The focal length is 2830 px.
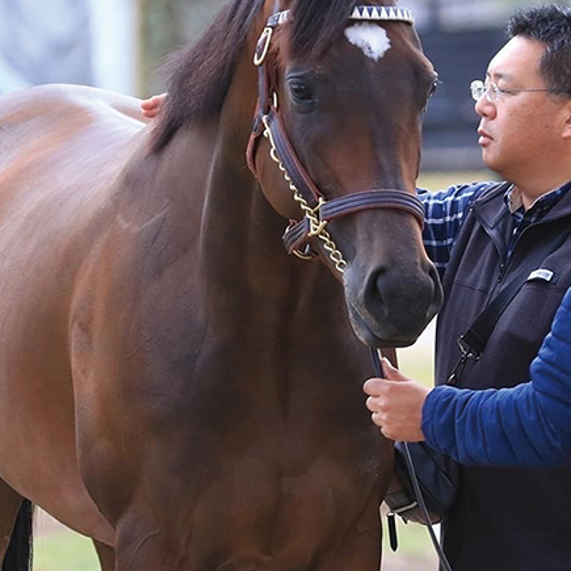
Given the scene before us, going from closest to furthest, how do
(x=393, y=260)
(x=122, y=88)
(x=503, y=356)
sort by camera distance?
(x=393, y=260), (x=503, y=356), (x=122, y=88)

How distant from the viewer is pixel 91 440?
5.53m

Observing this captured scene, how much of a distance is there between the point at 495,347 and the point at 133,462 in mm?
722

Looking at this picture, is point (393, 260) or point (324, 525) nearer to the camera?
point (393, 260)

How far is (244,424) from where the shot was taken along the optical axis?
5.26 metres

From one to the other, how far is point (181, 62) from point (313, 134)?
994 millimetres

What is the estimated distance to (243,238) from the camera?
5204 millimetres

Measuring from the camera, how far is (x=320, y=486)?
5308 millimetres

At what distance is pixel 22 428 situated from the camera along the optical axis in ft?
20.9

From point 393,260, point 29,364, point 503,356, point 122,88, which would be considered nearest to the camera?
point 393,260

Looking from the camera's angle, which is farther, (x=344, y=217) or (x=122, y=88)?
(x=122, y=88)

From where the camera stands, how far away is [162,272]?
17.8 feet

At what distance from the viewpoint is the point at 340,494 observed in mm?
5363

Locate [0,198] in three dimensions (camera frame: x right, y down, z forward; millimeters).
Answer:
(-740, -225, 7347)

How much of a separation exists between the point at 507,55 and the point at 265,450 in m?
0.91

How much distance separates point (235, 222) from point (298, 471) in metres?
0.49

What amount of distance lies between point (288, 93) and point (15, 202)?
2564 mm

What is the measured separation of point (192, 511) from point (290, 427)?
241 millimetres

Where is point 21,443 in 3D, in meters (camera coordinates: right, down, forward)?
(-0.60, 0.36, 6.42)

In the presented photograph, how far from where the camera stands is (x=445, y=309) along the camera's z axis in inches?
230

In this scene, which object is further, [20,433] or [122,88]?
[122,88]

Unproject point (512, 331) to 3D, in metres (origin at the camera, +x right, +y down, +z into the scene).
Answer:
(0.42, 0.09, 5.29)

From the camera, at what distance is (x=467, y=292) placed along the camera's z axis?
5.70 metres
